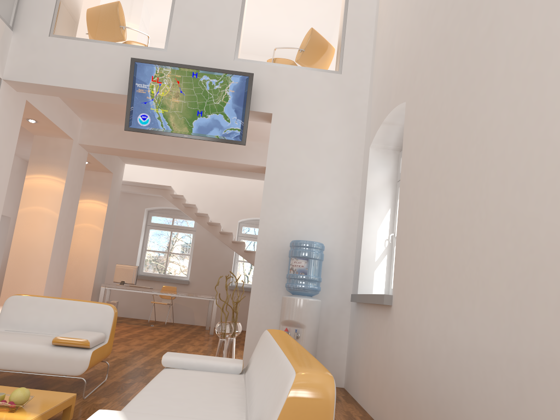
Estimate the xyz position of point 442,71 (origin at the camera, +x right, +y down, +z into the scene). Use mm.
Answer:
(1094, -936, 3273)

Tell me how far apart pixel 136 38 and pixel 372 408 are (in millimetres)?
4798

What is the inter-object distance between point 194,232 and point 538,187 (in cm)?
1072

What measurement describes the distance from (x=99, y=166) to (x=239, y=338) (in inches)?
171

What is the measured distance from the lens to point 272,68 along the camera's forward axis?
581 cm

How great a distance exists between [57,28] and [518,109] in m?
5.46

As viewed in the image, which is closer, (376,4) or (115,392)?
(115,392)

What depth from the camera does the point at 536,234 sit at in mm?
1918

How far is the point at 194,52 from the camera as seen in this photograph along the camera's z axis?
5.80 meters

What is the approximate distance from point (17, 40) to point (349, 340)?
515cm

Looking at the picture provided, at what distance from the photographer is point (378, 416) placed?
3.81 metres

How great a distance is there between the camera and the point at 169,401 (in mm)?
2209

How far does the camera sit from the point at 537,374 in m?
1.80

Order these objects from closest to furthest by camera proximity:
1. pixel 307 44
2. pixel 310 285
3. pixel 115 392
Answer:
pixel 115 392
pixel 310 285
pixel 307 44

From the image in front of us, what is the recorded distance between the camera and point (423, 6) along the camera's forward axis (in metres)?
3.91

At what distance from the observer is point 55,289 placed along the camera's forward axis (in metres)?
7.82

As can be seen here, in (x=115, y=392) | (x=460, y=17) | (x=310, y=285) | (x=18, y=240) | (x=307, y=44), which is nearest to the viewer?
(x=460, y=17)

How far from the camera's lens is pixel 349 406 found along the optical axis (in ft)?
14.1

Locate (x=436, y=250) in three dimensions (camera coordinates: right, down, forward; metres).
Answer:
(0.96, 0.25, 2.98)

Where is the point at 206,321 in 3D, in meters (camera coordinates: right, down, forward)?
(-1.61, 2.44, 10.60)

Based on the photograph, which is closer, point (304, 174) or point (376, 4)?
point (304, 174)

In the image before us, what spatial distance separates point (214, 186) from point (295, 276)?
7.38 meters

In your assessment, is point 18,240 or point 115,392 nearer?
point 115,392
